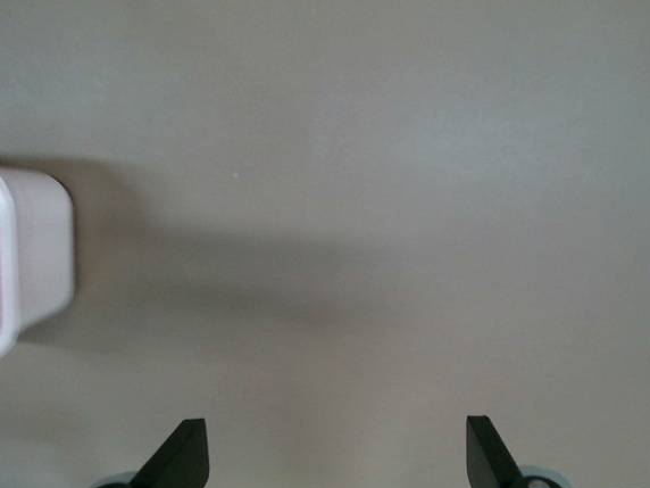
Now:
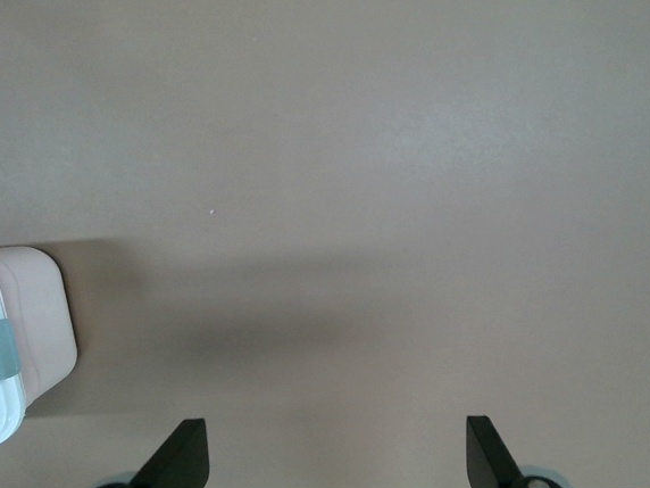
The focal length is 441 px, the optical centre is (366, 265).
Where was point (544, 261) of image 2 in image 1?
[553, 289]
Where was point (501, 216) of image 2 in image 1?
[520, 237]
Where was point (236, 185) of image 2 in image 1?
[265, 153]
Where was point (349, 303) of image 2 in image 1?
[353, 292]
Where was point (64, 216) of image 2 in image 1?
[85, 149]
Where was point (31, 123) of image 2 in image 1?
[68, 47]
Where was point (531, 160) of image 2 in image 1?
[561, 188]
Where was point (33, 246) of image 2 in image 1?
[47, 172]
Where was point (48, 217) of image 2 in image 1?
[68, 146]
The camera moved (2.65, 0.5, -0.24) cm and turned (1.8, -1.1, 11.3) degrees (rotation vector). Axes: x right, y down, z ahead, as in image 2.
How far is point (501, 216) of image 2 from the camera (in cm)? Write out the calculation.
Match in image 1: (520, 237)
Lens distortion: small
Corrected for the turn = (520, 237) rotated by (-1.8, 1.1, -11.3) degrees = (522, 220)
Shift in x = 522 - 501 = 21 px
Pixels from centre = 522 - 366 = 156 px
Depth = (focal length * move right - pixels from centre * move ahead) / shift = (441 * 2.65 - 156 * (-0.24)) / 21 = (1168.65 - (-37.44)) / 21 = 1206.09 / 21 = 57.4 cm
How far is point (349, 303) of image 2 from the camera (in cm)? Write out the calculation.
Match in image 1: (353, 292)
Lens distortion: small
Corrected for the turn = (353, 292) rotated by (-1.8, 1.1, -11.3) degrees = (368, 307)
Shift in x = 368 - 349 = 19 px
Pixels from centre = 368 - 366 = 2 px
Depth = (focal length * move right - pixels from centre * move ahead) / shift = (441 * 2.65 - 2 * (-0.24)) / 19 = (1168.65 - (-0.48)) / 19 = 1169.13 / 19 = 61.5 cm
